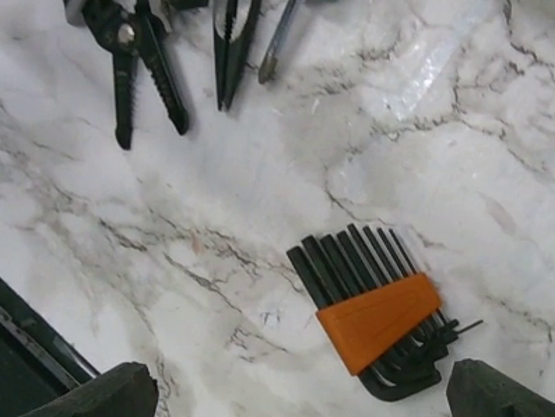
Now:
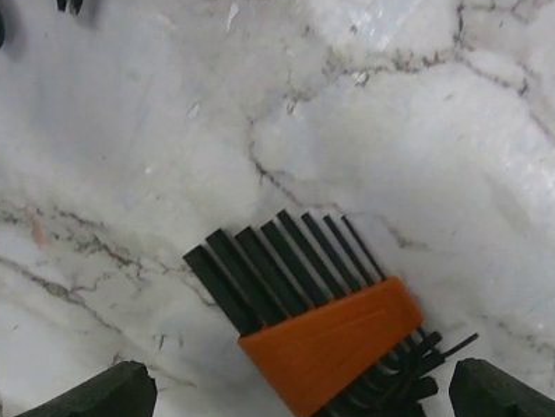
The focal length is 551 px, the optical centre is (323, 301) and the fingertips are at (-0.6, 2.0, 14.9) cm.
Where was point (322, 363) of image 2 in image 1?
[369, 327]
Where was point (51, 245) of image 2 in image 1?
[203, 252]
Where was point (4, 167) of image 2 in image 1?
[181, 204]
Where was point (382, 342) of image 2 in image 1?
[411, 318]
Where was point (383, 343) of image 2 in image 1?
[412, 319]
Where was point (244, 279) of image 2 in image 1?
[324, 270]
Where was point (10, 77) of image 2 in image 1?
[189, 151]
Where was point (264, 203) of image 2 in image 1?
[334, 220]
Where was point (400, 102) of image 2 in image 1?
[420, 150]
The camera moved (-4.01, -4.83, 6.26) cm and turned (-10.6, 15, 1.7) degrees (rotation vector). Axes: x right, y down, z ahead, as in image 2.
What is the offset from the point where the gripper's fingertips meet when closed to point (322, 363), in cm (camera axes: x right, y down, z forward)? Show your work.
In image 1: (369, 327)
Lens distortion: small
With the camera's turn undone = (369, 327) rotated by (10.6, -15, -1.7) degrees = (222, 224)
Disparity in y = 224 - 363 = -139 px
Pixels from centre = 224 - 301 = -77 px
Depth = (focal length * move down - pixels from centre * move ahead) / disparity = (551 * (-4.83) - (-77) * 6.26) / (-139) = (-2661.33 - (-482.02)) / (-139) = -2179.31 / (-139) = 15.7 cm
Right of the camera = (x - centre x) * depth / focal length = (322 - 323) * 15.7 / 551 = 0.0 cm
Down from the camera = (y - centre y) * depth / focal length = (363 - 301) * 15.7 / 551 = 1.8 cm
Offset = (right, down, depth) - fingertips = (0.0, 1.8, 15.7) - (-0.6, 2.0, 14.9) = (0.6, -0.2, 0.8) cm
Would the fingertips close on that exact spot? maybe
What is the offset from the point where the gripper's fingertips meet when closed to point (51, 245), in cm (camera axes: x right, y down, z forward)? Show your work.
In image 1: (203, 252)
Lens distortion: small
With the camera's turn undone = (203, 252) rotated by (10.6, -15, -1.7) degrees = (27, 142)
Disparity in y = 142 - 245 = -103 px
Pixels from centre = 142 - 301 = -159 px
Depth = (focal length * move down - pixels from centre * move ahead) / disparity = (551 * (-4.83) - (-159) * 6.26) / (-103) = (-2661.33 - (-995.34)) / (-103) = -1665.99 / (-103) = 16.2 cm
Right of the camera ≈ -8.2 cm
Down from the camera ≈ -1.6 cm
Offset = (right, down, depth) - fingertips = (-8.2, -1.6, 16.2) - (-0.6, 2.0, 14.9) = (-7.6, -3.6, 1.3) cm
Would the fingertips close on that exact spot? no
